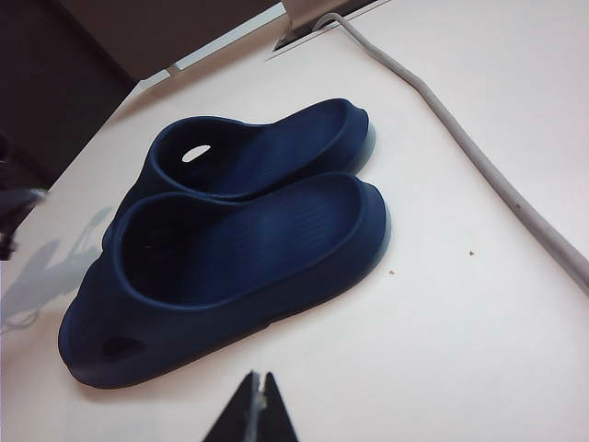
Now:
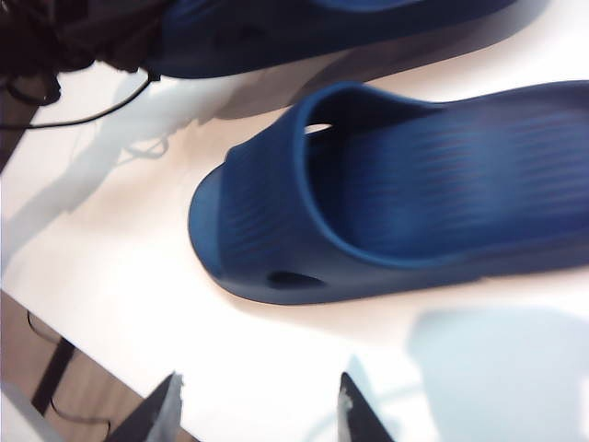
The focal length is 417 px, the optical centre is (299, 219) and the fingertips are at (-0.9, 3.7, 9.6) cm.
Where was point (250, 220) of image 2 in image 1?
[90, 309]
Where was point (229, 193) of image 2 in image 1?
[81, 301]
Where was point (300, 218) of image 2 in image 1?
[112, 282]
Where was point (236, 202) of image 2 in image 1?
[84, 303]
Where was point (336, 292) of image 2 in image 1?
[155, 355]
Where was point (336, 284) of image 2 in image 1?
[150, 342]
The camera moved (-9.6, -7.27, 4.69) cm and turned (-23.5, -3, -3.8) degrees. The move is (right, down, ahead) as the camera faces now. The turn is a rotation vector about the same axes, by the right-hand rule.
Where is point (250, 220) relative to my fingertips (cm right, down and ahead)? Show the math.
Match in image 1: (90, 309)
Lens distortion: small
Without the rotation = (90, 309) rotated by (23.5, 3, 3.8) degrees = (116, 122)
Parallax in x = 116 - 250 = -134 px
Pixels from centre = 116 - 299 = -183 px
Depth = (focal length * move right - pixels from centre * move ahead) / parallax = (417 * (-9.6) - (-183) * 4.69) / (-134) = (-4003.2 - (-858.27)) / (-134) = -3144.93 / (-134) = 23.5 cm
Right of the camera = (x - centre x) * depth / focal length = (250 - 299) * 23.5 / 417 = -2.8 cm
Down from the camera = (y - centre y) * depth / focal length = (220 - 219) * 23.5 / 417 = 0.1 cm
Offset = (right, down, depth) - fingertips = (-2.8, 0.1, 23.5) - (-0.9, 3.7, 9.6) = (-1.9, -3.6, 13.9) cm
Between the fingers? no
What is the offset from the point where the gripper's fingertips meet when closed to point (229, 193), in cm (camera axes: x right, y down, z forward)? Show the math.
Match in image 1: (81, 301)
Lens distortion: small
Without the rotation = (81, 301) rotated by (23.5, 3, 3.8) degrees = (107, 114)
Parallax in x = 107 - 229 = -122 px
Pixels from centre = 107 - 299 = -192 px
Depth = (focal length * move right - pixels from centre * move ahead) / parallax = (417 * (-9.6) - (-192) * 4.69) / (-122) = (-4003.2 - (-900.48)) / (-122) = -3102.72 / (-122) = 25.4 cm
Right of the camera = (x - centre x) * depth / focal length = (229 - 299) * 25.4 / 417 = -4.3 cm
Down from the camera = (y - centre y) * depth / focal length = (193 - 219) * 25.4 / 417 = -1.6 cm
Offset = (right, down, depth) - fingertips = (-4.3, -1.6, 25.4) - (-0.9, 3.7, 9.6) = (-3.4, -5.3, 15.8) cm
Between the fingers? no
